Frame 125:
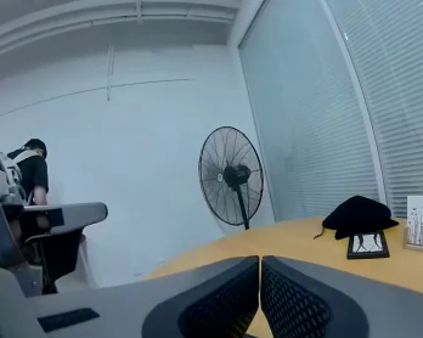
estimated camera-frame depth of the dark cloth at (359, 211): 0.51 metres
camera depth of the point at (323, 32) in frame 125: 0.70 metres
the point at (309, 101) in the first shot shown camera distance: 0.94 metres
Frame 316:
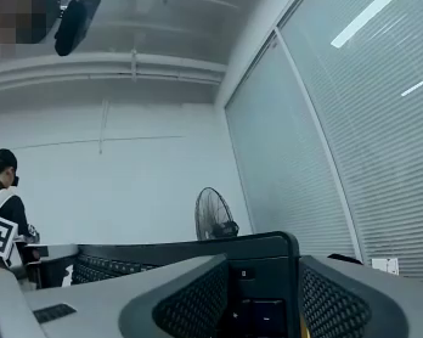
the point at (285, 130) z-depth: 1.15 metres
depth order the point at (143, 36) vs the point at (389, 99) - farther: The point at (143, 36)
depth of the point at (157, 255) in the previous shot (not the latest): 1.62 metres
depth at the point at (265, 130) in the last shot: 1.37 metres
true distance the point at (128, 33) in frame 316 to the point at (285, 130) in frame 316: 2.35 metres
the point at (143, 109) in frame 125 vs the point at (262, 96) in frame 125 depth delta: 0.33 metres
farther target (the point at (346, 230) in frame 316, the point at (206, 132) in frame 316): The point at (206, 132) in frame 316
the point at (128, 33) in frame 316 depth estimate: 2.06 metres
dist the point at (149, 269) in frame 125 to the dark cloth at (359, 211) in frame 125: 1.71 metres
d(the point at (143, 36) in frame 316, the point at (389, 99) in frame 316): 2.68 metres
